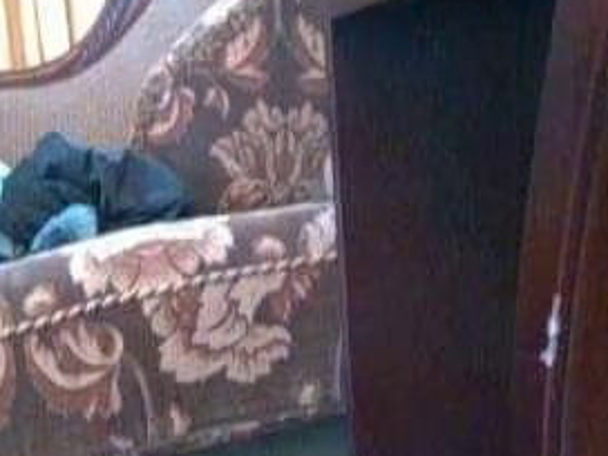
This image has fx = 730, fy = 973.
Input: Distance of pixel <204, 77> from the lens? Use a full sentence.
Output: In camera coordinates, pixel <204, 77> has a depth of 162.2 cm.
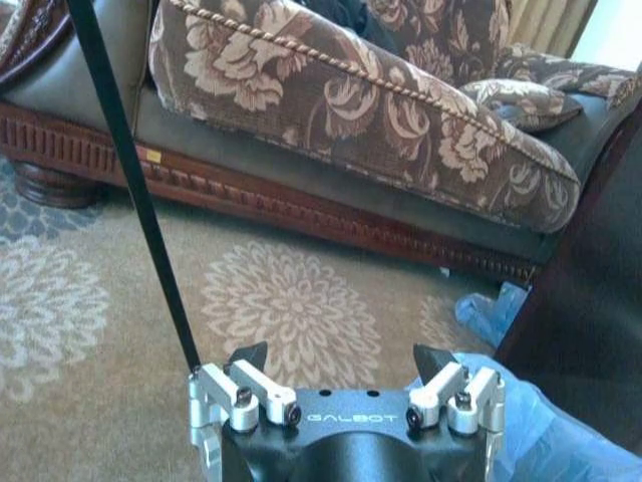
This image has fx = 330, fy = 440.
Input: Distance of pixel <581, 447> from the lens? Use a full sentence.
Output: In camera coordinates, pixel <581, 447> has a depth of 35.2 cm.
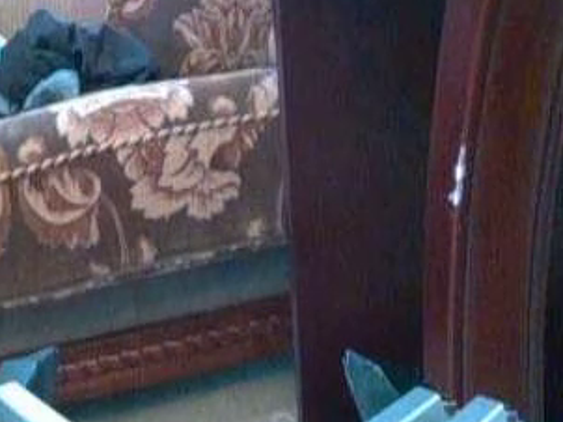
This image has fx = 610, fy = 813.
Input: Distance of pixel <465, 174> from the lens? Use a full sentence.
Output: In camera coordinates, pixel <465, 174> has a depth of 37.1 cm.
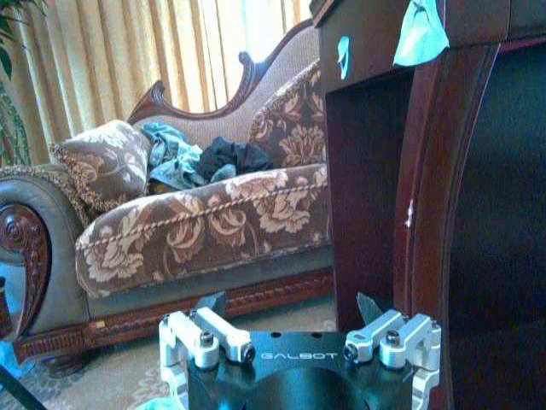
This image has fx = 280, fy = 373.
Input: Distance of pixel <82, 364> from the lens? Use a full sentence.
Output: In camera coordinates, pixel <82, 364> has a depth of 111.8 cm.
